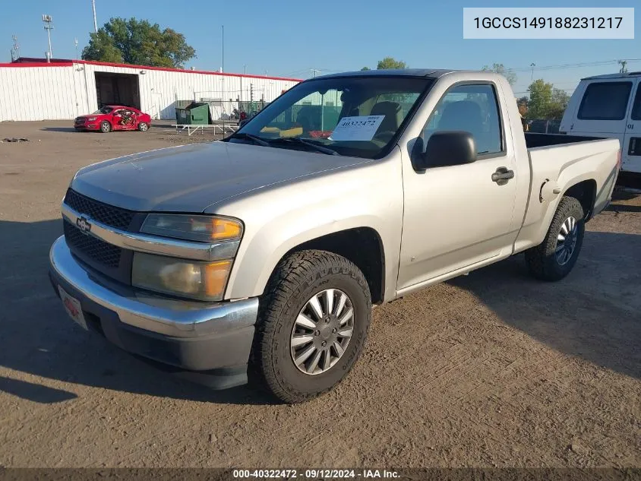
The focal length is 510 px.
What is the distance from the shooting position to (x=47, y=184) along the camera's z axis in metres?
10.1

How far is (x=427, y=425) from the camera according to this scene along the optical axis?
278 cm

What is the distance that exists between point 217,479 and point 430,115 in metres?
2.51

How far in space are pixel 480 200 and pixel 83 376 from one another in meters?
2.90

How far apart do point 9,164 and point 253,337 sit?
13.6m

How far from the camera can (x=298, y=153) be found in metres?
3.35

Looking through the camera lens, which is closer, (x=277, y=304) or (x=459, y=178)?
(x=277, y=304)

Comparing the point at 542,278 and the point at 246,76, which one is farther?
the point at 246,76

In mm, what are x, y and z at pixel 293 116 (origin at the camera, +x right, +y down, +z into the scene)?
(-207, -953, 3945)

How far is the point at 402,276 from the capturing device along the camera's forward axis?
3342 mm

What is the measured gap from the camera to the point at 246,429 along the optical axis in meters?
2.74

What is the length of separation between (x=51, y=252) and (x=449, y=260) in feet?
8.80

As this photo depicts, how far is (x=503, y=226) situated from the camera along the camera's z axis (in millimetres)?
3999

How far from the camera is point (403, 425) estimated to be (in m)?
2.79

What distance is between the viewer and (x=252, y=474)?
2424 mm

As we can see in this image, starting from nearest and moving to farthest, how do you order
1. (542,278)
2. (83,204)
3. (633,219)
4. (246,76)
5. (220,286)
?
(220,286), (83,204), (542,278), (633,219), (246,76)

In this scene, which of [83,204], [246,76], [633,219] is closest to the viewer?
[83,204]

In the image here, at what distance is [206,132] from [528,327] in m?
29.2

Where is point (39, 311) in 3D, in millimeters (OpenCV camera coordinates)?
(-2219, 558, 4049)

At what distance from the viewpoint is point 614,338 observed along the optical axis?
386cm

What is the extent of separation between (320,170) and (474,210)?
4.34ft

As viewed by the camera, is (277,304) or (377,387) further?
(377,387)

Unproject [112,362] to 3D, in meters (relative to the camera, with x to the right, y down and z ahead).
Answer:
(-1.37, 0.80, 3.37)
